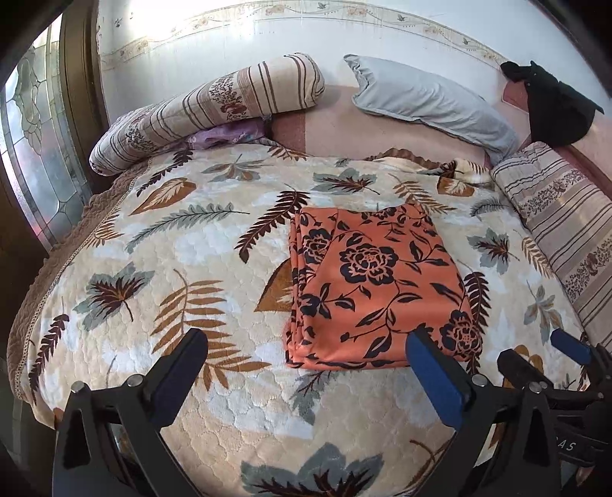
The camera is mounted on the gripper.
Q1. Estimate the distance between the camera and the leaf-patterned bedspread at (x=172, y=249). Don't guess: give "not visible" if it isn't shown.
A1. Approximately 13.7 in

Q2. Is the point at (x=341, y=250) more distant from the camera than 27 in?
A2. No

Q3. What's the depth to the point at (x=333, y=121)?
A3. Approximately 22.4 in

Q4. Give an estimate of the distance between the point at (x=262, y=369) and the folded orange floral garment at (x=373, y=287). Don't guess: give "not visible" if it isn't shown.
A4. Approximately 6.1 in

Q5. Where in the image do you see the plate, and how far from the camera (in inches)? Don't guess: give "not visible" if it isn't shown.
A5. not visible

